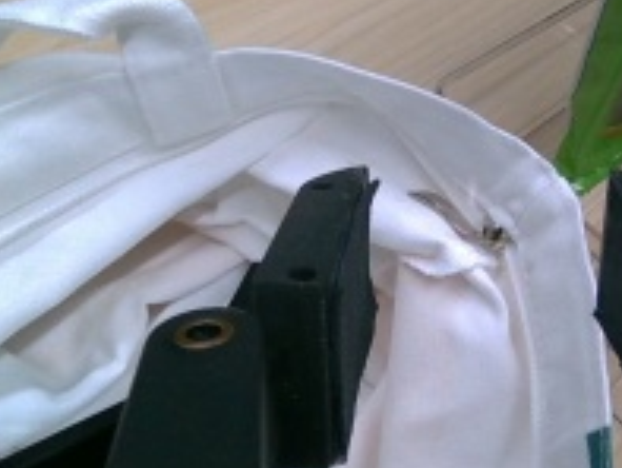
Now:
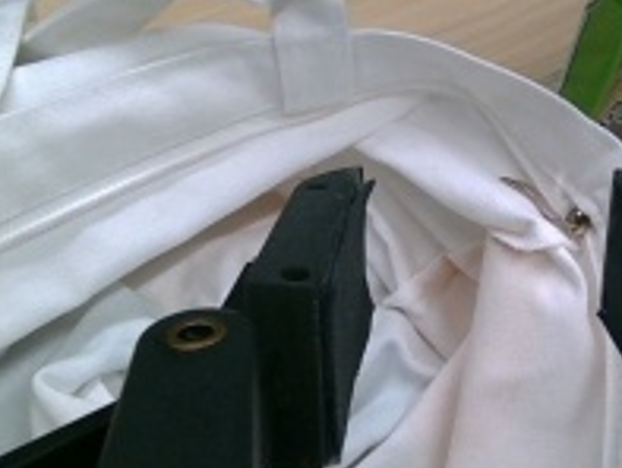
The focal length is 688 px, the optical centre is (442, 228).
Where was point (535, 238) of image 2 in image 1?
[446, 263]
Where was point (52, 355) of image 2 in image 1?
out of view
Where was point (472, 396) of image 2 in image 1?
[393, 438]
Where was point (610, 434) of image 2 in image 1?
out of view
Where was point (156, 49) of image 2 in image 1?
out of view
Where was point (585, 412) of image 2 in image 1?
[514, 446]
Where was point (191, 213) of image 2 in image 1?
[62, 271]
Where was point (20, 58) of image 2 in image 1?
out of view
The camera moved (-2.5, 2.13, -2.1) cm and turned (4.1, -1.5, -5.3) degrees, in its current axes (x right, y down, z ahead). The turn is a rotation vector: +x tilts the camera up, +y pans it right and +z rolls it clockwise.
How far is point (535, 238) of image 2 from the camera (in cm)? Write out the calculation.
Match in image 1: (446, 263)
Lens distortion: small
Without the rotation = (446, 263) rotated by (-4.1, 1.5, 5.3) degrees = (459, 314)
Shift in x = 459 − 535 = -76 px
Pixels from centre = 459 − 442 = 17 px
Depth = (focal length × move right − pixels from centre × move ahead) ÷ shift = (688 × (-2.5) − 17 × (-2.1)) ÷ (-76) = (-1720 − (-35.7)) ÷ (-76) = -1684.3 ÷ (-76) = 22.2 cm
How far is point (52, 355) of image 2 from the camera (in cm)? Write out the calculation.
Match in image 1: out of view, so can't triangulate
Estimated depth ≈ 21.0 cm
